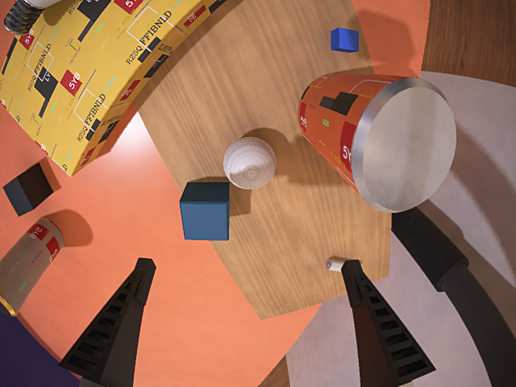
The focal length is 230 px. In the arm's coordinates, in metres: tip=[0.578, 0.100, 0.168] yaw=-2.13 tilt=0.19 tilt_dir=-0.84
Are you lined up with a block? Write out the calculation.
Block: at (344, 40)
Going straight down, the gripper lands at: (243, 188)
Offset right in the image: about 0.080 m
Offset up in the image: about 0.122 m
Image right, in the arm's axes = (cos(yaw), sin(yaw)) = (cos(-2.13), sin(-2.13)) = (-0.531, -0.848)
Image up, in the arm's axes = (-sin(yaw), cos(yaw)) = (0.848, -0.531)
Move = offset right * image right + offset up * image up = 0.080 * (-0.531, -0.848) + 0.122 * (0.848, -0.531) = (0.061, -0.133) m
New position = tip + move = (0.578, 0.100) + (0.061, -0.133) = (0.639, -0.033) m
Length of the move = sqrt(0.061^2 + (-0.133)^2) = 0.146 m
Lined up (within 0.02 m)? 0.146 >= 0.02, so no
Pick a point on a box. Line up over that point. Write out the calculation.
Box: at (89, 68)
Going straight down, the gripper lands at: (243, 188)
Offset right in the image: about -0.110 m
Offset up in the image: about 0.104 m
Image right, in the arm's axes = (cos(yaw), sin(yaw)) = (cos(-2.13), sin(-2.13)) = (-0.531, -0.848)
Image up, in the arm's axes = (-sin(yaw), cos(yaw)) = (0.848, -0.531)
Move = offset right * image right + offset up * image up = -0.110 * (-0.531, -0.848) + 0.104 * (0.848, -0.531) = (0.147, 0.038) m
New position = tip + move = (0.578, 0.100) + (0.147, 0.038) = (0.725, 0.138) m
Length of the move = sqrt(0.147^2 + 0.038^2) = 0.152 m
Lined up before the move (within 0.02 m)? 0.152 >= 0.02, so no
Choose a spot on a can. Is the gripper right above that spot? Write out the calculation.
Can: at (381, 135)
Going straight down, the gripper lands at: (243, 188)
Offset right in the image: about 0.058 m
Offset up in the image: about 0.065 m
Image right, in the arm's axes = (cos(yaw), sin(yaw)) = (cos(-2.13), sin(-2.13)) = (-0.531, -0.848)
Image up, in the arm's axes = (-sin(yaw), cos(yaw)) = (0.848, -0.531)
Move = offset right * image right + offset up * image up = 0.058 * (-0.531, -0.848) + 0.065 * (0.848, -0.531) = (0.024, -0.084) m
New position = tip + move = (0.578, 0.100) + (0.024, -0.084) = (0.602, 0.016) m
Length of the move = sqrt(0.024^2 + (-0.084)^2) = 0.087 m
Lined up (within 0.02 m)? 0.087 >= 0.02, so no
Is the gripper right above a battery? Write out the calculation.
Battery: at (334, 264)
Going straight down, the gripper lands at: (243, 188)
Offset right in the image: about 0.110 m
Offset up in the image: about -0.115 m
Image right, in the arm's axes = (cos(yaw), sin(yaw)) = (cos(-2.13), sin(-2.13)) = (-0.531, -0.848)
Image up, in the arm's axes = (-sin(yaw), cos(yaw)) = (0.848, -0.531)
Move = offset right * image right + offset up * image up = 0.110 * (-0.531, -0.848) + (-0.115) * (0.848, -0.531) = (-0.156, -0.032) m
New position = tip + move = (0.578, 0.100) + (-0.156, -0.032) = (0.422, 0.068) m
Length of the move = sqrt((-0.156)^2 + (-0.032)^2) = 0.159 m
Lined up (within 0.02 m)? 0.159 >= 0.02, so no
